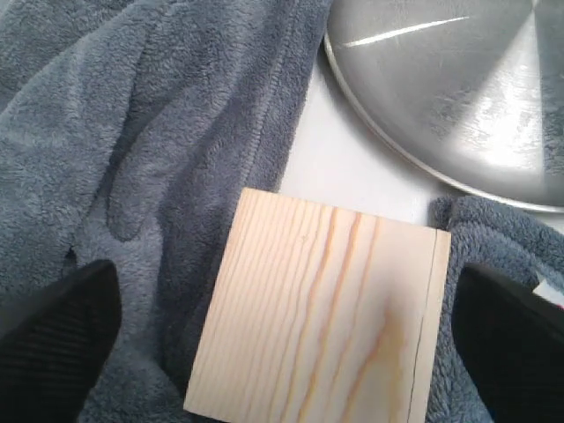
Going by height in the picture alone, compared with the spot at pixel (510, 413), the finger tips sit higher.
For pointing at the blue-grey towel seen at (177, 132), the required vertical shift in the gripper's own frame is up.
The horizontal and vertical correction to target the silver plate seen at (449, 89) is 9.9 centimetres right and 4.1 centimetres up.
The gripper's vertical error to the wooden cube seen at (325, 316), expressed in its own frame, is 2.0 centimetres down.
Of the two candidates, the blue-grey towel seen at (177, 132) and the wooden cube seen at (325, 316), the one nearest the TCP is the wooden cube.
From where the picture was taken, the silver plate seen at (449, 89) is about 25.8 centimetres away.
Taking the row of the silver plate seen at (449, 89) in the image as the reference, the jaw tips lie below it.
